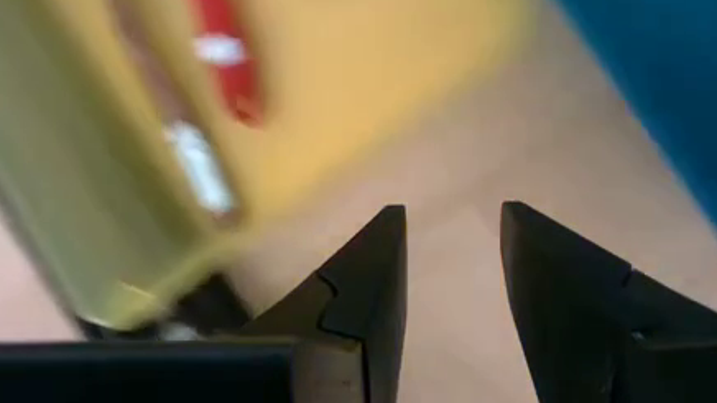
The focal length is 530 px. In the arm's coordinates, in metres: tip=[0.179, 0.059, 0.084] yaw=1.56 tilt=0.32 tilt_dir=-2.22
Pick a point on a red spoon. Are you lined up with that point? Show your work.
Red spoon: pixel (221, 48)
Where the gripper would land: (493, 134)
Error right in the picture: about -0.115 m
Error up in the picture: about 0.034 m
Picture right, in the arm's axes = (cos(yaw), sin(yaw)) = (cos(1.56), sin(1.56)) = (0.011, 1.000)
Picture up, in the arm's axes = (-sin(yaw), cos(yaw)) = (-1.000, 0.011)
Move = error right * picture right + error up * picture up = -0.115 * (0.011, 1.000) + 0.034 * (-1.000, 0.011) = (-0.035, -0.115) m
New position = tip + move = (0.179, 0.059) + (-0.035, -0.115) = (0.144, -0.056) m
Distance to move = sqrt((-0.035)^2 + (-0.115)^2) = 0.120 m
Lined up (within 0.02 m)? 0.120 >= 0.02, so no
